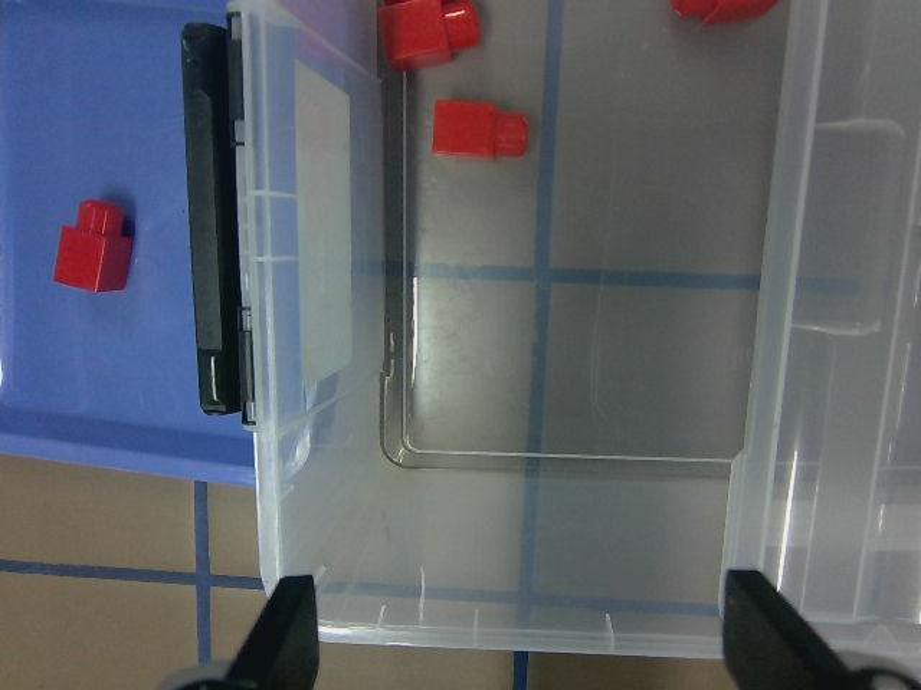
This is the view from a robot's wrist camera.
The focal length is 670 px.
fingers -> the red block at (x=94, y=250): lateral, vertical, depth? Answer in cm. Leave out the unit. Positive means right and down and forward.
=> -25.5, -8.9, 28.3
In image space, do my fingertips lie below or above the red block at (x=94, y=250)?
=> below
